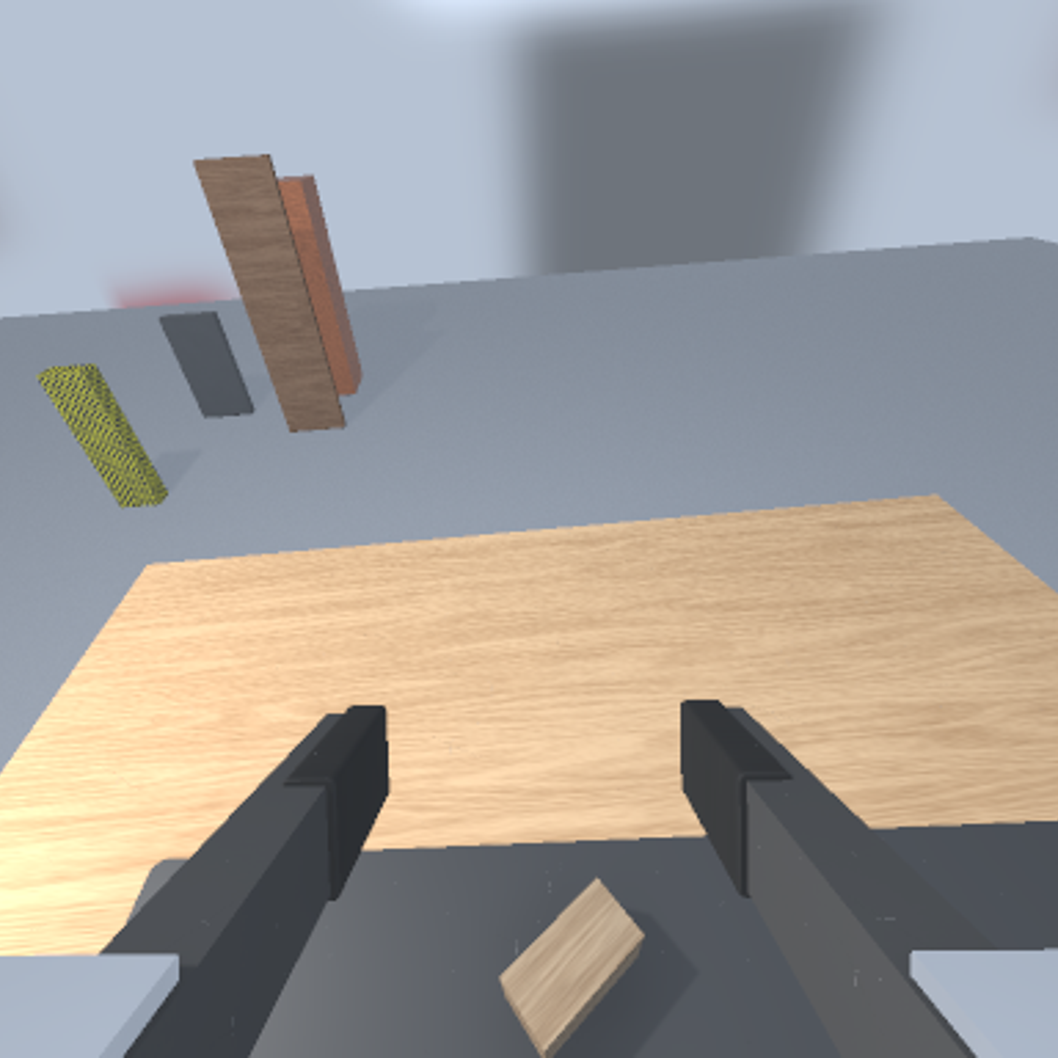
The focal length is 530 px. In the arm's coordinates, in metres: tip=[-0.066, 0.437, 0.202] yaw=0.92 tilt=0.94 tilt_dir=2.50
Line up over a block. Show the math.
Block: at (571, 968)
Spot straight below the gripper: (546, 945)
Error right in the image ≈ 0.012 m
Error up in the image ≈ -0.009 m
Image right, in the arm's axes = (cos(yaw), sin(yaw)) = (cos(0.92), sin(0.92)) = (0.606, 0.796)
Image up, in the arm's axes = (-sin(yaw), cos(yaw)) = (-0.796, 0.606)
Move = error right * image right + error up * image up = 0.012 * (0.606, 0.796) + (-0.009) * (-0.796, 0.606) = (0.014, 0.004) m
New position = tip + move = (-0.066, 0.437) + (0.014, 0.004) = (-0.052, 0.441) m
Length of the move = sqrt(0.014^2 + 0.004^2) = 0.015 m
Lined up to begin with (within 0.02 m)? 0.015 < 0.02, so yes
